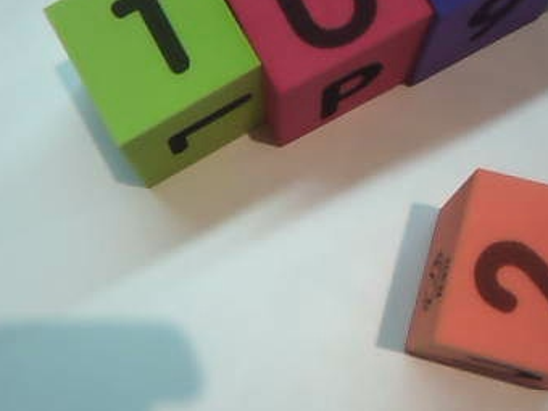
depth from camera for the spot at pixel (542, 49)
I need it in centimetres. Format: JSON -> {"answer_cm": 27.2}
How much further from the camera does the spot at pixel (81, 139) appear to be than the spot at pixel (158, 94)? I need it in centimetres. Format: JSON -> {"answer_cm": 5.1}
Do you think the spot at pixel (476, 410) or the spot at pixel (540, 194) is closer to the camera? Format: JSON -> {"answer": "spot at pixel (540, 194)"}
